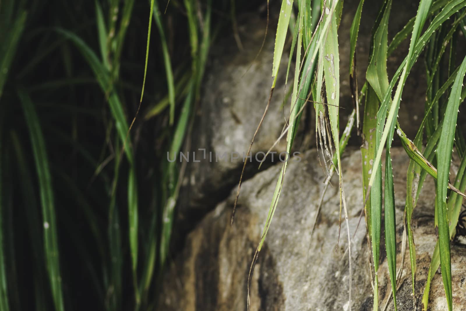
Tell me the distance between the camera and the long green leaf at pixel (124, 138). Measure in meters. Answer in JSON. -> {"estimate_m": 1.141}
